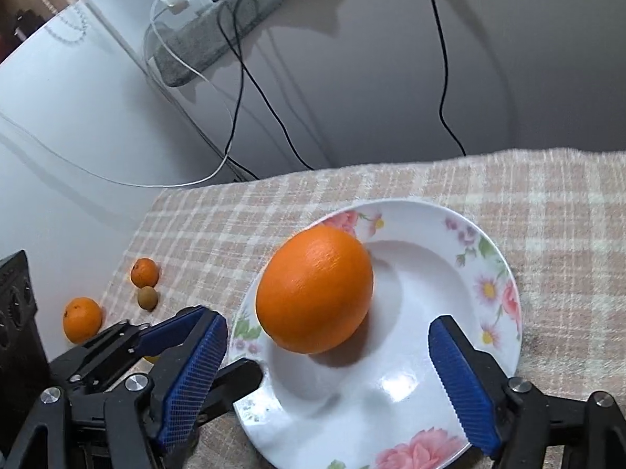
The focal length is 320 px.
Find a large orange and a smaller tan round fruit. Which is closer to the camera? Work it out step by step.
Large orange: at (315, 289), depth ≈ 16.4 cm
Smaller tan round fruit: at (148, 299), depth ≈ 33.0 cm
Compare the depths: 16.4 < 33.0
Answer: large orange
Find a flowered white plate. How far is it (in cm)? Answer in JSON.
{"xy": [362, 417], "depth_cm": 16.3}
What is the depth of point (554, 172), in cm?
19.3
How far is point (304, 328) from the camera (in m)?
0.167
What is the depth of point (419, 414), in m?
0.143
